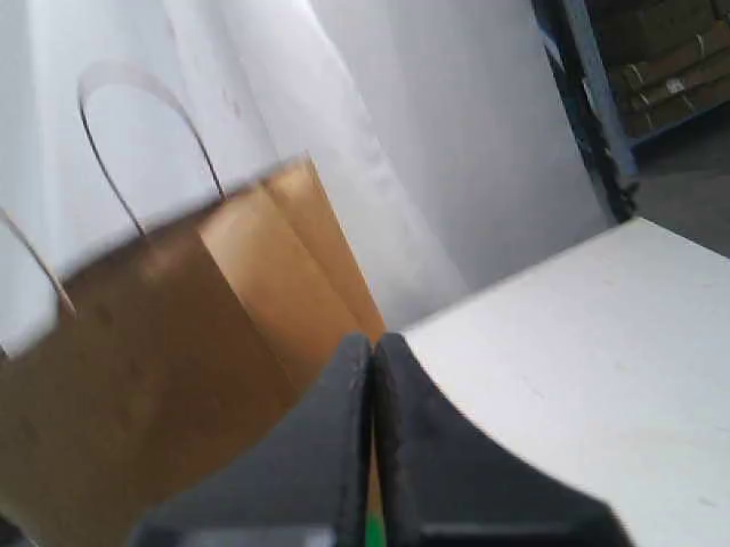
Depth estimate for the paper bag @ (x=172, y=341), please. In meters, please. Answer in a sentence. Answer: It's about 0.299 m away.
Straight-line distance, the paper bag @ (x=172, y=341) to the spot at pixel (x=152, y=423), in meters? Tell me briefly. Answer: Just about 0.053 m.
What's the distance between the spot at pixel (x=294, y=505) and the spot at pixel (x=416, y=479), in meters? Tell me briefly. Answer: ~0.014 m
